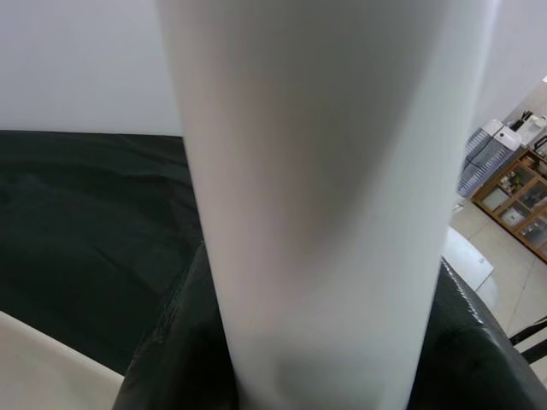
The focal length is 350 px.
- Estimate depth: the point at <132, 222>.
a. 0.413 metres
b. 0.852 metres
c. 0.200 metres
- a
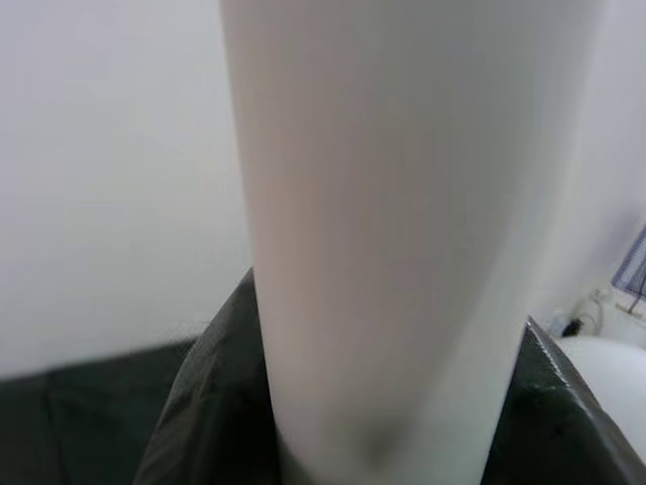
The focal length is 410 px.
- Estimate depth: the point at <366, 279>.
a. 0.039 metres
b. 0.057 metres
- b
